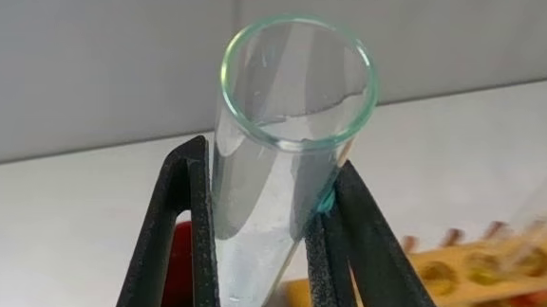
farther of the surface at (364, 225) and the surface at (360, 18): The surface at (360, 18).
the surface at (405, 294) vs the surface at (97, 86) closest: The surface at (405, 294).
camera range to the surface at (49, 179): 19.6 inches.
direct distance the surface at (405, 294)–the surface at (364, 225): 0.7 inches.
the surface at (426, 168) camera depth: 20.7 inches.
lens-to-surface at (80, 116) distance: 19.1 inches.
line length the surface at (49, 179) to the surface at (97, 86): 3.8 inches.
